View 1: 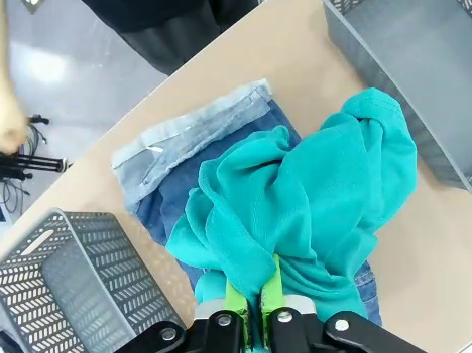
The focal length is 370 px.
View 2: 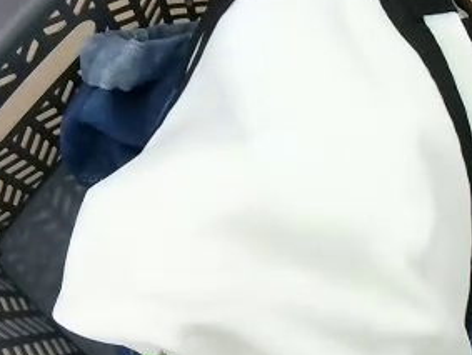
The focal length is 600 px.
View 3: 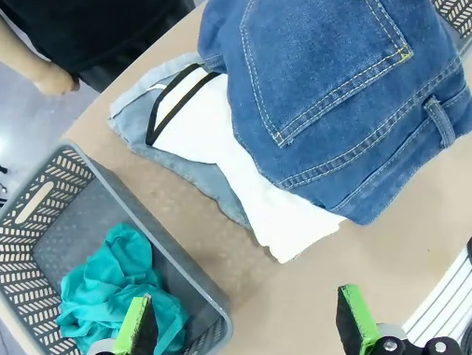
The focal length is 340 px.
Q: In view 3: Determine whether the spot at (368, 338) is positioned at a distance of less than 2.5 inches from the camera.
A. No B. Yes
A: A
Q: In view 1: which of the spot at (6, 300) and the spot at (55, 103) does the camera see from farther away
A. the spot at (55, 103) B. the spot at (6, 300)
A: A
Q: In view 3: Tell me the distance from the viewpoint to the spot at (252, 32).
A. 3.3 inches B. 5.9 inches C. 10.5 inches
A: C
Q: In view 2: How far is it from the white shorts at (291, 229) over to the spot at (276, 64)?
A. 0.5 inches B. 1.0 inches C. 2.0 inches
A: C
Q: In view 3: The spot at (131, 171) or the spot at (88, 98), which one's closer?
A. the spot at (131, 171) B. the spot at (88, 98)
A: A
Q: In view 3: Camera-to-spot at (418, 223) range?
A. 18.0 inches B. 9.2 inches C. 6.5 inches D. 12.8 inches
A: A
